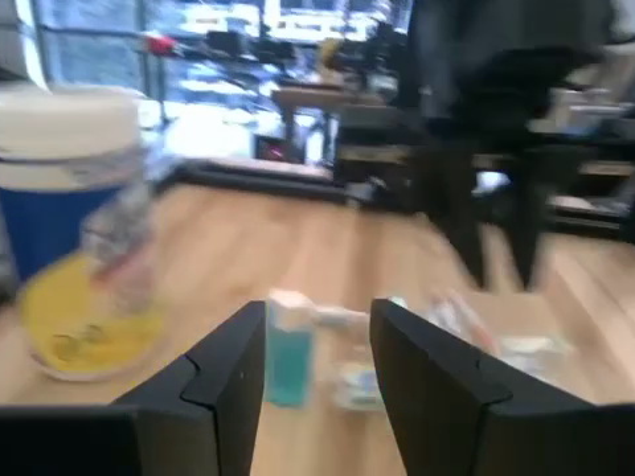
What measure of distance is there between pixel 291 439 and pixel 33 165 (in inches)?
9.66

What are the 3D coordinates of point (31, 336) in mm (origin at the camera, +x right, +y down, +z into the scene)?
(-216, 74, 303)

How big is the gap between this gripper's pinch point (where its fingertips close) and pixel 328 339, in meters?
0.30

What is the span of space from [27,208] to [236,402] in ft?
0.83

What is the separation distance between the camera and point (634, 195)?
649mm

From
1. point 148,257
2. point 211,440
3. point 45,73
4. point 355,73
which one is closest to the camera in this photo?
point 211,440

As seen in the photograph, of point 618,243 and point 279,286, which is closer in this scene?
point 279,286

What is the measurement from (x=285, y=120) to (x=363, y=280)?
1.57 meters

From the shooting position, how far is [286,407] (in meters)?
0.32

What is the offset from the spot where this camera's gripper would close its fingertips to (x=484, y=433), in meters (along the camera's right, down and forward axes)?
(0.022, 0.007, -0.050)

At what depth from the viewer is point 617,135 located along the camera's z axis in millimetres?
241

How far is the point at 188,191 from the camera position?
716 millimetres

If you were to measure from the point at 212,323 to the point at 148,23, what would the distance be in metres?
4.78

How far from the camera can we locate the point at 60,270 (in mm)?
273

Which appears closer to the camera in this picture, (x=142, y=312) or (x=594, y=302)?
(x=142, y=312)

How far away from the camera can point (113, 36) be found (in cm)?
435.8

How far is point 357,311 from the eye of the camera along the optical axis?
428 mm

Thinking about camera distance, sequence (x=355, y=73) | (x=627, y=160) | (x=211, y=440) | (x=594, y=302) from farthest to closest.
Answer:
(x=355, y=73), (x=594, y=302), (x=627, y=160), (x=211, y=440)

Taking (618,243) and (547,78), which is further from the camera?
(618,243)

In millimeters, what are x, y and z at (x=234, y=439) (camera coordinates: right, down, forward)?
(-13, 32, 68)

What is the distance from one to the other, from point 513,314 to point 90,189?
420 mm

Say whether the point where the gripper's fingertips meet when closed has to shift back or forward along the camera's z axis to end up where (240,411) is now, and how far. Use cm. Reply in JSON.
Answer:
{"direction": "back", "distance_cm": 4.0}

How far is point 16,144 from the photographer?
237 mm

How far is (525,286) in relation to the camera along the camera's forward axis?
0.739 ft

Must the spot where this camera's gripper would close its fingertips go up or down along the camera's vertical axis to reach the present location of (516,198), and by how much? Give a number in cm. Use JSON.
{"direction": "up", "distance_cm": 4.2}

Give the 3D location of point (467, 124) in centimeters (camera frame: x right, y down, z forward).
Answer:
(8.2, -6.2, 24.3)

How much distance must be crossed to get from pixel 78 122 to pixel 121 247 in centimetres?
8.9
